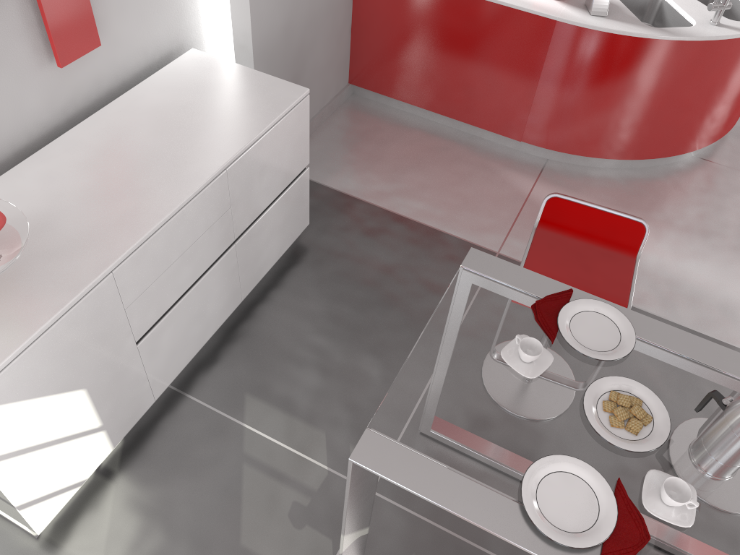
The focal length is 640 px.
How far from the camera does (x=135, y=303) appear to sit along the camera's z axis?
217 cm

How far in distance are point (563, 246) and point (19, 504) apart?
6.67 feet

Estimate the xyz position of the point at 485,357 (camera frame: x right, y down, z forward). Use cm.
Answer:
(30, 21, 169)

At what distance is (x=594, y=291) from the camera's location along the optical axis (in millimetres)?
2237

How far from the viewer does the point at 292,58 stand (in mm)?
3449

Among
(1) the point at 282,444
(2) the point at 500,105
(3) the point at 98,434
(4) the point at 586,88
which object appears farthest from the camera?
(2) the point at 500,105

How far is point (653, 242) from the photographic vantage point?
11.6 ft

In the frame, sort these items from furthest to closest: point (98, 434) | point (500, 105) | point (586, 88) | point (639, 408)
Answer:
point (500, 105), point (586, 88), point (98, 434), point (639, 408)

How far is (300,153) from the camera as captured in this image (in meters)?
2.89

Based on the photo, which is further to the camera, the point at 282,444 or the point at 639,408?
the point at 282,444

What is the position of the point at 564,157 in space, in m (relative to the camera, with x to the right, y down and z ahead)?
(1.19, -0.74, 3.95)

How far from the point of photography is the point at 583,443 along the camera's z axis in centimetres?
154

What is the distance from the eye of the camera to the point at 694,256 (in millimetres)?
3484

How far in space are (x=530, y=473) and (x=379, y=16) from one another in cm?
310

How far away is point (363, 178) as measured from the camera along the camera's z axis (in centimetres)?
373

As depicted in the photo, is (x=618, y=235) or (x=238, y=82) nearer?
(x=618, y=235)

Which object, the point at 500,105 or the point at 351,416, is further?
the point at 500,105

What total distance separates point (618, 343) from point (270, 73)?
7.59 ft

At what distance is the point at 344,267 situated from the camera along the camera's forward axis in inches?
128

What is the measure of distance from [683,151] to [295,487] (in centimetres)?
310

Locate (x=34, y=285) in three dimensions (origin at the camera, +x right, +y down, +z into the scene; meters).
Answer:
(-1.00, 0.02, 1.90)

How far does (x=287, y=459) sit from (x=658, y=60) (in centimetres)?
277

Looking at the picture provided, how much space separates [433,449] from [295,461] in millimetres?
1158
